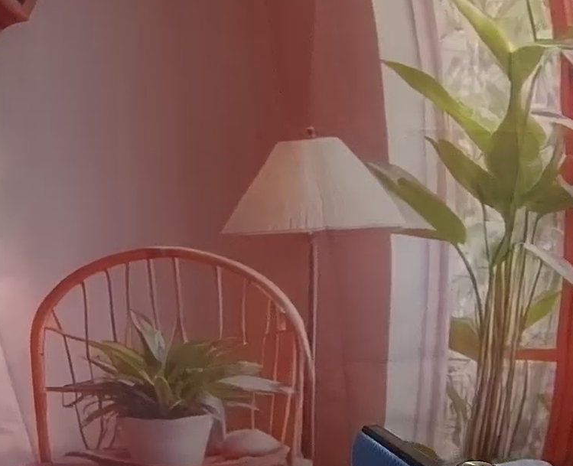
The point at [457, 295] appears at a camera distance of 80.1 cm.
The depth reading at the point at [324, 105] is 73.3 cm.
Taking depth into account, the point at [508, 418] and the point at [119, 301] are 62.8 cm apart.
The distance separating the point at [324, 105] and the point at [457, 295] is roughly 32.4 cm.
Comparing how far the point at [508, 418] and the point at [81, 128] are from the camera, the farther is the point at [508, 418].
